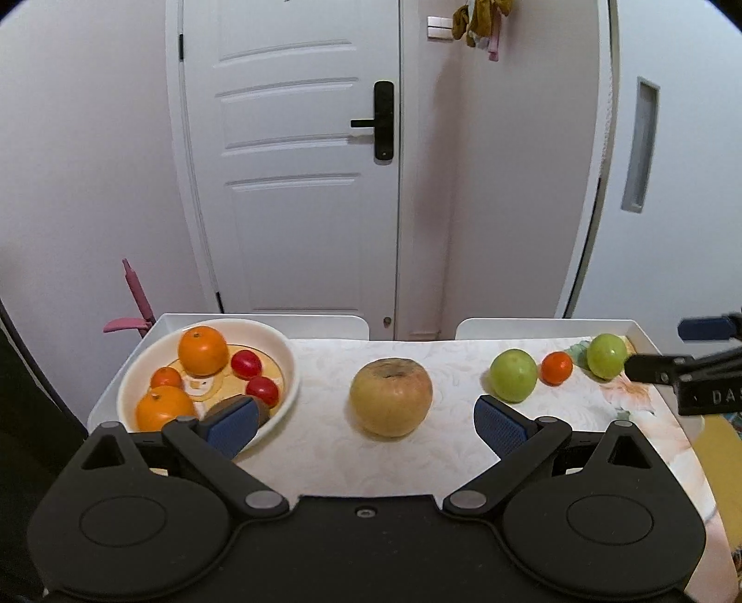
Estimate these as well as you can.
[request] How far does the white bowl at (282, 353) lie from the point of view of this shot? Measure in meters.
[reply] 0.373 m
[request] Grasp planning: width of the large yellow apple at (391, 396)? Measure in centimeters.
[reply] 7.3 cm
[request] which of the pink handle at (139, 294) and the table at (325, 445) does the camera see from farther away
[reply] the pink handle
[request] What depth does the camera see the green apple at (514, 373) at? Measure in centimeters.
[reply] 32.1 cm
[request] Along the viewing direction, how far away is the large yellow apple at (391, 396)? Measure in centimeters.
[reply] 27.9 cm
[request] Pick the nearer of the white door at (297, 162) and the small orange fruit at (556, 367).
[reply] the small orange fruit
